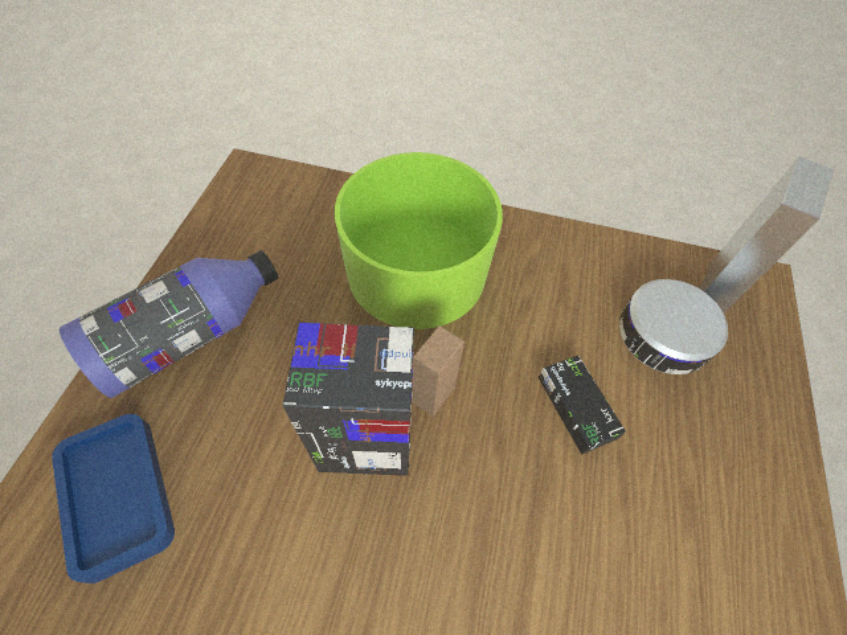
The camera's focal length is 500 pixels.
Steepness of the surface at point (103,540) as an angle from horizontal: 0 degrees
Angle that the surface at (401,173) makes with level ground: 88 degrees
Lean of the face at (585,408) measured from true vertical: 90 degrees
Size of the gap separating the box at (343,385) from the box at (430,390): 6 millimeters
